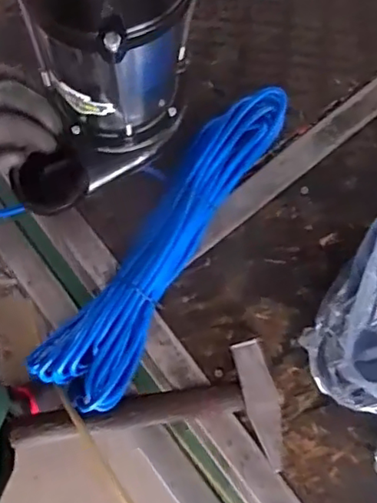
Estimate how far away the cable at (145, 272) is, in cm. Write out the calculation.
Opposite edges: (286, 97), (66, 390)
Physical size ≈ 39.3 cm
Size in pixels = √((286 - 66)² + (390 - 97)²) = 366 px
Focal length ≈ 580 px
Depth = focal length · physical size / size in pixels = 580 · 39.3 / 366 = 62.3 cm
